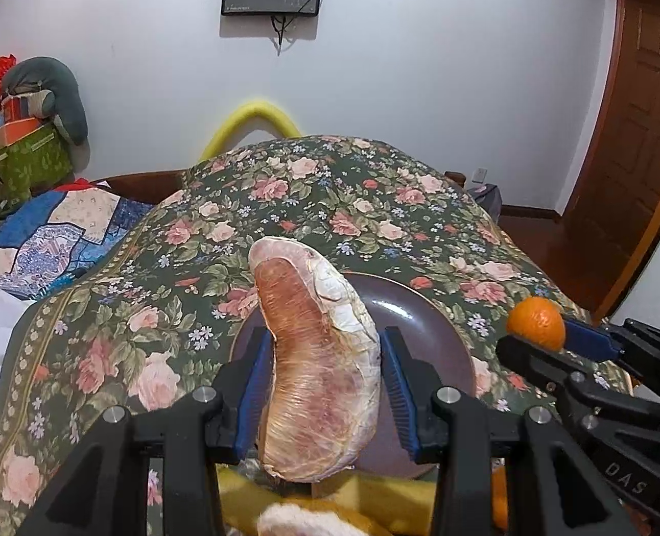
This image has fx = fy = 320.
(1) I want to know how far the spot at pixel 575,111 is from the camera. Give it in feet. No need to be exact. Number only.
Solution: 5
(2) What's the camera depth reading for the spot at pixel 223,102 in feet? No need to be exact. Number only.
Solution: 4
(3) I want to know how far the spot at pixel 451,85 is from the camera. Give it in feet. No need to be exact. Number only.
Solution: 4
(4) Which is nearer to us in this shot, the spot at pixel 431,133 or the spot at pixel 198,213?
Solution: spot at pixel 198,213
